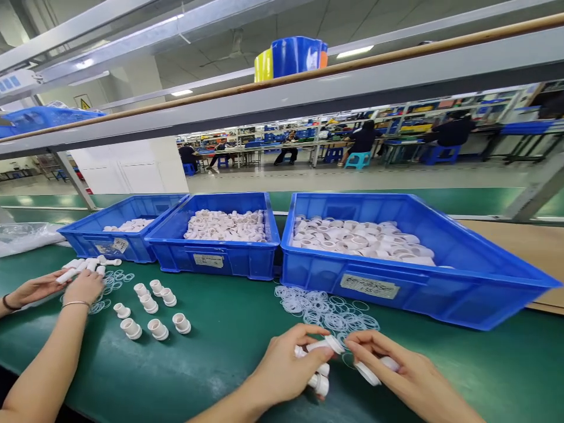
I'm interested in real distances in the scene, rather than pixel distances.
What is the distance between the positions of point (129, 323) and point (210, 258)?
253 millimetres

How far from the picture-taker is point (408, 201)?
82.5 centimetres

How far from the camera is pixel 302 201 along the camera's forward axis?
0.85 meters

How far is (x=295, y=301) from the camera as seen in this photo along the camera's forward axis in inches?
18.59

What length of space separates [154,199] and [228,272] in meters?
0.69

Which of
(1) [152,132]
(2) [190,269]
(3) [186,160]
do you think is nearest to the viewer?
(2) [190,269]

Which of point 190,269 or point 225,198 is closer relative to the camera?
point 190,269

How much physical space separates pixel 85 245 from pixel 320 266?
750 mm

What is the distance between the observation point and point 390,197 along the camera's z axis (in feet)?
2.81

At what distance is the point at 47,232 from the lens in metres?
0.51

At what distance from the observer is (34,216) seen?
1.02 metres

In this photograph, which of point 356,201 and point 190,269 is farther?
point 356,201

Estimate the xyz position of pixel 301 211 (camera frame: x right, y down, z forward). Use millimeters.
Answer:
(71, -3, 887)

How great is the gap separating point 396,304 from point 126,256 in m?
0.74

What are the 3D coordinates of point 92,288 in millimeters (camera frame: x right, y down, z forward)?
(-469, 275, 336)

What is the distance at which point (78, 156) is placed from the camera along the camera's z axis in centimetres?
177.1

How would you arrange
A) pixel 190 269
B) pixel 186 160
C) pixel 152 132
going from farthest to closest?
pixel 186 160, pixel 152 132, pixel 190 269

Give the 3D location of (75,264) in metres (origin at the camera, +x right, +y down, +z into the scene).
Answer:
(-0.690, 0.255, 0.430)

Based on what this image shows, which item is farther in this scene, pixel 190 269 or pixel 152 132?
pixel 152 132

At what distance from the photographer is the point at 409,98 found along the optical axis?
2.394 feet

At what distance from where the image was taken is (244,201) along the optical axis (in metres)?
0.85

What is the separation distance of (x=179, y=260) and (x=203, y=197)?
0.45 m

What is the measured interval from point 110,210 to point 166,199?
28.5 cm
